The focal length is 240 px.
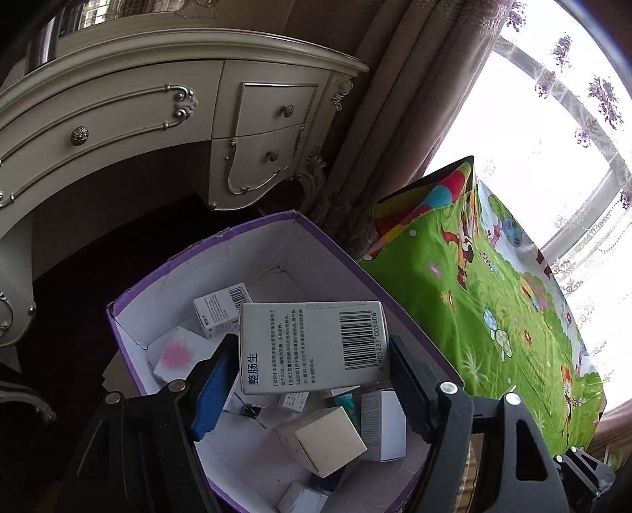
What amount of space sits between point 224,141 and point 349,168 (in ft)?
1.27

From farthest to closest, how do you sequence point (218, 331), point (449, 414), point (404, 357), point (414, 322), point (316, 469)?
point (218, 331) → point (414, 322) → point (316, 469) → point (404, 357) → point (449, 414)

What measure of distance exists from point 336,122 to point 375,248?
457mm

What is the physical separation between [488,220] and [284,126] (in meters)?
0.57

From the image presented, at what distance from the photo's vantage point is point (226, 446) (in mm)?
207

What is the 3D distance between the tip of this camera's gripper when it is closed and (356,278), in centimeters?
15.6

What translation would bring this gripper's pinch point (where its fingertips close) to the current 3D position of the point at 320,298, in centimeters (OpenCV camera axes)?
(1.3, 0.2, 20.8)

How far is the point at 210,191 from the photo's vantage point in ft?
1.46

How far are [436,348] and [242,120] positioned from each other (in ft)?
1.48

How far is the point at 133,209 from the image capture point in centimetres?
77.3

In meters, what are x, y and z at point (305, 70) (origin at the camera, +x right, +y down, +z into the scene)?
(-0.012, -0.386, 0.346)

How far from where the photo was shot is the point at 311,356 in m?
0.10

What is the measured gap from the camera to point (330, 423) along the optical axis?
0.583 ft

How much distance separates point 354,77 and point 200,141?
0.39 m

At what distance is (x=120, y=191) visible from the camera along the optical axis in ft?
2.19

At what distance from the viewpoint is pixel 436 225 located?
11.95 inches

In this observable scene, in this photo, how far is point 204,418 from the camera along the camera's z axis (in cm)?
6.5

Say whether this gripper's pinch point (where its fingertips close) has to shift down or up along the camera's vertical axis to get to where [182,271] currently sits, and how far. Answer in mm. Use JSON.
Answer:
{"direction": "up", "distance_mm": 36}

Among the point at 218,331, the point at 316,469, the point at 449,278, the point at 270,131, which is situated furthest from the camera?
the point at 270,131

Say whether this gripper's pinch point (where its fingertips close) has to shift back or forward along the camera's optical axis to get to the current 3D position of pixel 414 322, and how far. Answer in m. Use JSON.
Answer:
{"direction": "forward", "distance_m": 0.116}

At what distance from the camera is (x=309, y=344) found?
100 millimetres

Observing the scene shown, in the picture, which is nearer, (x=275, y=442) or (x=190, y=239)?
(x=275, y=442)

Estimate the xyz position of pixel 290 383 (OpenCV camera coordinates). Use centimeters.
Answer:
(-0.9, 4.5, 9.1)

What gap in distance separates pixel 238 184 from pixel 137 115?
275mm

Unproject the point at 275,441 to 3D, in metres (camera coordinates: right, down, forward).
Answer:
(-0.041, 0.194, 0.229)

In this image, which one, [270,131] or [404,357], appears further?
[270,131]

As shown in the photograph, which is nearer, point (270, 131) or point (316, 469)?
point (316, 469)
